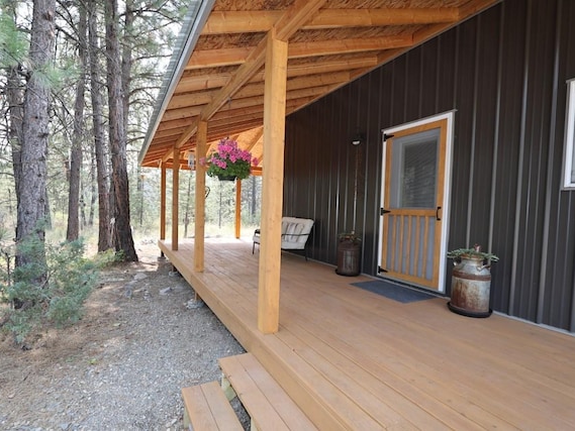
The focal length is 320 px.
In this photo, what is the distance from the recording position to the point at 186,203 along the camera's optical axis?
19513 millimetres

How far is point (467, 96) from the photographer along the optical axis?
124 inches

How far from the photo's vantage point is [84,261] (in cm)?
345

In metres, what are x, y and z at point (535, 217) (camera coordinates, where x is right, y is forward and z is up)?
(1.99, 2.62, -0.02)

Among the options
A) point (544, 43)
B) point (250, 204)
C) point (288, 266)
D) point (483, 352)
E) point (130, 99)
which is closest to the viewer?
point (483, 352)

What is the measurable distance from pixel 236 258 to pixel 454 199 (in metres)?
3.48

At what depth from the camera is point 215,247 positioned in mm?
6848

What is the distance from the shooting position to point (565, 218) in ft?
8.05

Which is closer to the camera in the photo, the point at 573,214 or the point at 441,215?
the point at 573,214

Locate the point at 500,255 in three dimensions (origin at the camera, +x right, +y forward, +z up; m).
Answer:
(1.87, 2.86, -0.35)

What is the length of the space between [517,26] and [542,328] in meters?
2.49

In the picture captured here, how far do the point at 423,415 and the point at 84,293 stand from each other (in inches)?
126

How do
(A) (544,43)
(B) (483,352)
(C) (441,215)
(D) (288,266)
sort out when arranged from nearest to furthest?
(B) (483,352)
(A) (544,43)
(C) (441,215)
(D) (288,266)

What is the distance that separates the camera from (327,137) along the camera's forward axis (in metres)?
5.21

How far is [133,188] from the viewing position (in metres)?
19.8

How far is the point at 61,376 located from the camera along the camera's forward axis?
2.65 meters

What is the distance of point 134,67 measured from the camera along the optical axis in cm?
877

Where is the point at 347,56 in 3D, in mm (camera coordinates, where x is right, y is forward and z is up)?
(690, 3754, 1857)

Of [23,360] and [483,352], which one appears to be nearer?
[483,352]

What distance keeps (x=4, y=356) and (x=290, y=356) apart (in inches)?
113

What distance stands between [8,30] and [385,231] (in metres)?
4.09

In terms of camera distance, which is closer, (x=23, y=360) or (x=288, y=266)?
(x=23, y=360)

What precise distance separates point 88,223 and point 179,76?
63.4 feet
